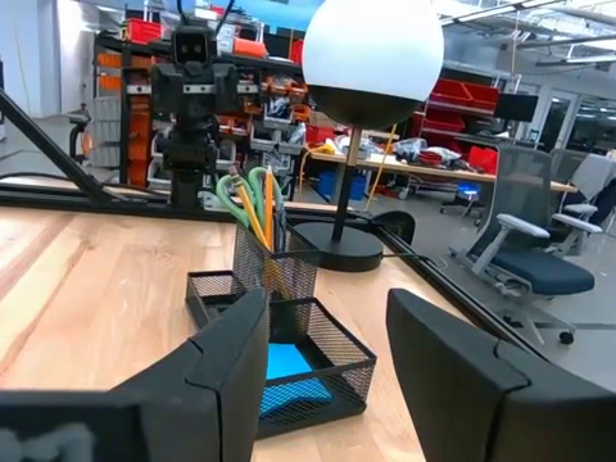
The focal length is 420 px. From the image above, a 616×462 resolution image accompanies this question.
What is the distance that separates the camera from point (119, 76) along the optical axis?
2.430 metres

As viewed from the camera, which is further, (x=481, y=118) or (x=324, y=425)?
(x=481, y=118)

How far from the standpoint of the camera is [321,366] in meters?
0.374

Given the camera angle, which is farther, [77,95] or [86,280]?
[77,95]

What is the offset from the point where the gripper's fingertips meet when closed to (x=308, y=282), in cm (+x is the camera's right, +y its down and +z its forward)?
(-0.5, 3.1, 29.4)

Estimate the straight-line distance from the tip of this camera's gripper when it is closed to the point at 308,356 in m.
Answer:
0.293

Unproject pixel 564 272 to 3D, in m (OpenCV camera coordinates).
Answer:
(1.256, 0.205, 2.085)

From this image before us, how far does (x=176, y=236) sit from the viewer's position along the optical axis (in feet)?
2.103

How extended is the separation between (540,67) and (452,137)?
7.940 ft

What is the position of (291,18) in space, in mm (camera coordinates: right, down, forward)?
(-161, -2091, 4061)

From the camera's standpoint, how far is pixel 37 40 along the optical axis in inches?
188.21

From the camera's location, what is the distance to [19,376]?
31.0 centimetres

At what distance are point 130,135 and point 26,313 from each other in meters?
2.375

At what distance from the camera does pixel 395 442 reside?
1.042ft

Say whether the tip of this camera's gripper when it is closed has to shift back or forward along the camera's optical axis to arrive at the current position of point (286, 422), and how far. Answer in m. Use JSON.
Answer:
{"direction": "forward", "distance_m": 0.192}

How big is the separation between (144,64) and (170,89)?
2.174 meters

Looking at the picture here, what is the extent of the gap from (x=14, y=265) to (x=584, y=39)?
6.156 metres

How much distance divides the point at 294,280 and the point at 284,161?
2.013 metres

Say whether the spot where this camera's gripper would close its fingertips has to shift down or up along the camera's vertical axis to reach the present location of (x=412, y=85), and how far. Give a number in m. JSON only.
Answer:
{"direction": "up", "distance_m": 0.208}

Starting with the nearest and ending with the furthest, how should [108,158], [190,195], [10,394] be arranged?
[10,394], [190,195], [108,158]

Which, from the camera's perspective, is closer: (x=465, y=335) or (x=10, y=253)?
(x=465, y=335)

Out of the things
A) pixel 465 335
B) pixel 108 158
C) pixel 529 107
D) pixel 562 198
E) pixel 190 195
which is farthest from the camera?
pixel 529 107

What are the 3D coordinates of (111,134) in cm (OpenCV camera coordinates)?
(-125.9, -61.9, 257.3)

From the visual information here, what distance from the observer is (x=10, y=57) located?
4.671 meters

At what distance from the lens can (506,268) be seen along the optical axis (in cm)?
213.1

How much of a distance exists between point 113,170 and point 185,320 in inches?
102.15

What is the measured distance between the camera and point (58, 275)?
1.523ft
